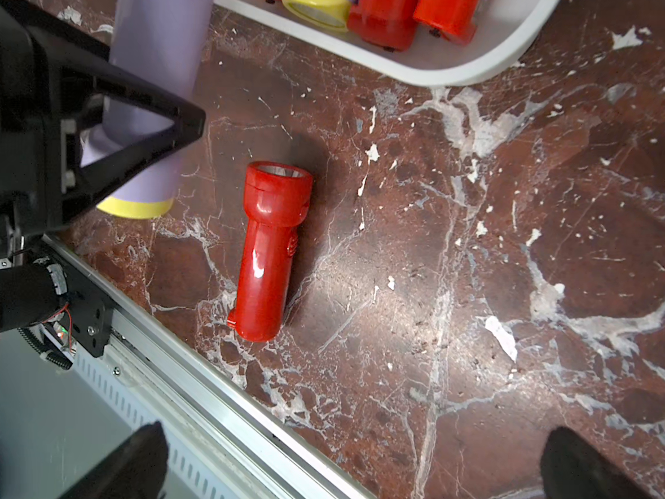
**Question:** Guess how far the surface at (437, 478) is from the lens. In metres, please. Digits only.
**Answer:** 0.263

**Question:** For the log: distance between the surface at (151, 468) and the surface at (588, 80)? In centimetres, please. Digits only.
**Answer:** 23.3

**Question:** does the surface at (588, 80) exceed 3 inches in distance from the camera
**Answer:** Yes.

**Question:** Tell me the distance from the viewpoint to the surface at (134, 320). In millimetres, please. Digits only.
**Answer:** 414

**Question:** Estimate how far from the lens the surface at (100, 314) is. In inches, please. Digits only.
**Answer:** 16.8

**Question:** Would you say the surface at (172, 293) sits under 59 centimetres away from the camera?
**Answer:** Yes.

